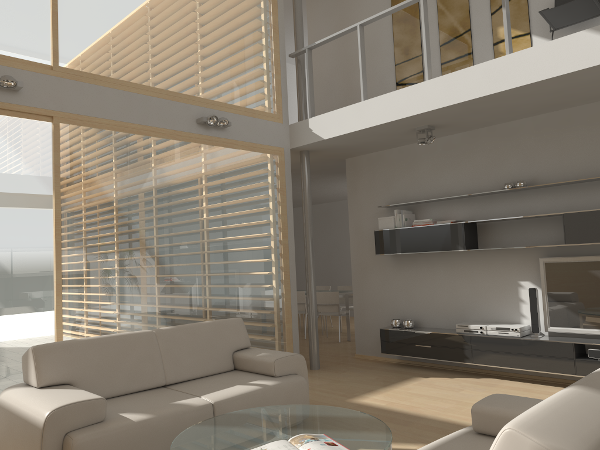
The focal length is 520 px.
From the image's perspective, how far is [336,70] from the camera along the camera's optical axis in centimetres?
732

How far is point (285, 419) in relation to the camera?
10.3 feet

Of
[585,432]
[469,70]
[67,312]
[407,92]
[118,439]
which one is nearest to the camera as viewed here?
[585,432]

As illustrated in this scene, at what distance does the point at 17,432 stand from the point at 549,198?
195 inches

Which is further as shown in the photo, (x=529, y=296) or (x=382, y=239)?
(x=382, y=239)

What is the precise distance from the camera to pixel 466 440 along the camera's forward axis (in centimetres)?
249

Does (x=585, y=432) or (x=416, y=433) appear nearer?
(x=585, y=432)

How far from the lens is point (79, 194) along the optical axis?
4524 mm

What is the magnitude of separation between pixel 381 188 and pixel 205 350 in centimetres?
343

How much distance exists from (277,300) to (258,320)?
0.35 metres

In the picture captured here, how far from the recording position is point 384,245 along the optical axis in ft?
20.7

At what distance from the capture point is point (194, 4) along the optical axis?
5.55 metres

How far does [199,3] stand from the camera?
560 cm

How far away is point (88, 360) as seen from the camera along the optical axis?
142 inches

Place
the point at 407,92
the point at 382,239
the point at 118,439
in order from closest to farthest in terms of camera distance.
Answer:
the point at 118,439, the point at 407,92, the point at 382,239

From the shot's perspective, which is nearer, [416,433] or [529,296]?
[416,433]

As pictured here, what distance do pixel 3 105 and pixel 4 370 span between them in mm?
2087

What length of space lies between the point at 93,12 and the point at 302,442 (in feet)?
13.7

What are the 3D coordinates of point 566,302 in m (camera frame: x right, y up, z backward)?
(2.58, -0.75, -5.03)

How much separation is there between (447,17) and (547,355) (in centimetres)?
389

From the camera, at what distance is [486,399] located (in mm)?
2638

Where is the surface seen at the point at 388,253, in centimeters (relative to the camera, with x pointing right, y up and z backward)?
(107, -34, -627)

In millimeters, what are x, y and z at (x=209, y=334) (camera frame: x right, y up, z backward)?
(-756, -912, -4337)
